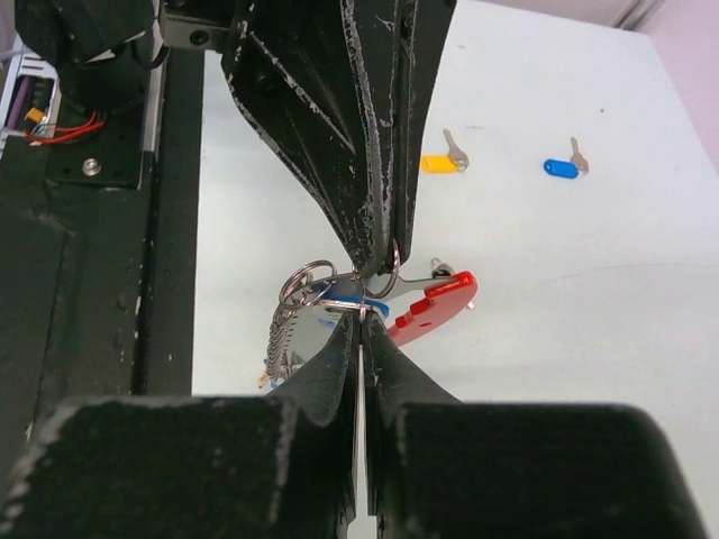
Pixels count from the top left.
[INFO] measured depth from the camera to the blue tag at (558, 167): 53 centimeters
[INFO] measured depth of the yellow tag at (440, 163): 49 centimeters
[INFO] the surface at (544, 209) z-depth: 51 centimeters
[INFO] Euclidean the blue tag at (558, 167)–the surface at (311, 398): 54 centimeters
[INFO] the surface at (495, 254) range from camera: 46 centimeters
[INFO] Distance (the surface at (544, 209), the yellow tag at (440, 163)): 13 centimeters
